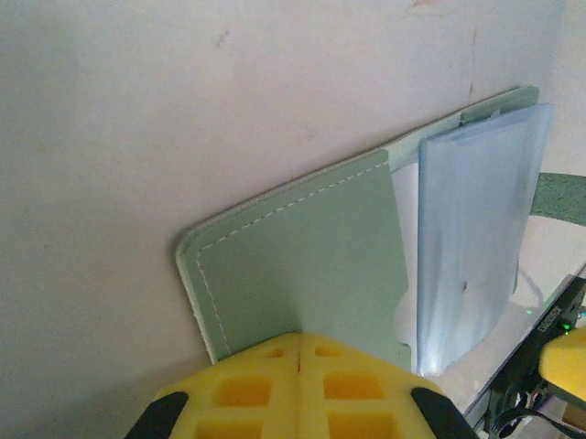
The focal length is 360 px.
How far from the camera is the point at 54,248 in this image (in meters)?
0.055

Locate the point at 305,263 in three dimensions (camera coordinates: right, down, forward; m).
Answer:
(0.003, 0.011, 0.089)

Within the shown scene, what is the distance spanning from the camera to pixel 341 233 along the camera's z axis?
0.095m

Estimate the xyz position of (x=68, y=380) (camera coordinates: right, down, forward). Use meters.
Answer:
(-0.039, 0.028, 0.062)

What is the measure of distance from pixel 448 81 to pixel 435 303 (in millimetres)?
85

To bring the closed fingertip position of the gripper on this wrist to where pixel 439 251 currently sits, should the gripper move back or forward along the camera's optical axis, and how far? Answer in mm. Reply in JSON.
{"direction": "forward", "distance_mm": 41}

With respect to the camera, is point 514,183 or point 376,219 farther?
point 514,183

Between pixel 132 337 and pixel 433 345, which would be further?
pixel 433 345

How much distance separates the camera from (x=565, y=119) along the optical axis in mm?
201

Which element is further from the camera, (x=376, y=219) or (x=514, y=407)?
(x=514, y=407)

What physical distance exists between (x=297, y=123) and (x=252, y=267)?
3.3 cm

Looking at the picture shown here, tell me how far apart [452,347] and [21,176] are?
0.187 meters

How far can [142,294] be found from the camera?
0.218 ft

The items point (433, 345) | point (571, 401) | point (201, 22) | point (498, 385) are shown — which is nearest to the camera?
point (201, 22)

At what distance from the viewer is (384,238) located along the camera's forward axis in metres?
0.108

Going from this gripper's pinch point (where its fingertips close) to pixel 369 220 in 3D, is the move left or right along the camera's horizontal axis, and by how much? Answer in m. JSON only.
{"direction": "right", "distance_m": 0.020}

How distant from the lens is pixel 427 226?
0.125 meters

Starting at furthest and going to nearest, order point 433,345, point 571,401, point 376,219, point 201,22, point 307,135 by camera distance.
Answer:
point 571,401 > point 433,345 > point 376,219 > point 307,135 > point 201,22

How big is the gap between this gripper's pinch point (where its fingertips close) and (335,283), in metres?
0.020

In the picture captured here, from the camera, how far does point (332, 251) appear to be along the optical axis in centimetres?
9.5

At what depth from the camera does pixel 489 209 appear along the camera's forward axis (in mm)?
152

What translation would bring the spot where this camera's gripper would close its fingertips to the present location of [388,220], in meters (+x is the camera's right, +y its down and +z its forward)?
(0.027, -0.034, 0.013)

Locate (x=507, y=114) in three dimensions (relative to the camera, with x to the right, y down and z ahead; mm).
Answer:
(84, -41, 140)

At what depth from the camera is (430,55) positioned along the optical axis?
10.4cm

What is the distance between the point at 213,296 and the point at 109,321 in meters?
0.019

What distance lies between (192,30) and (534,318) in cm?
33.4
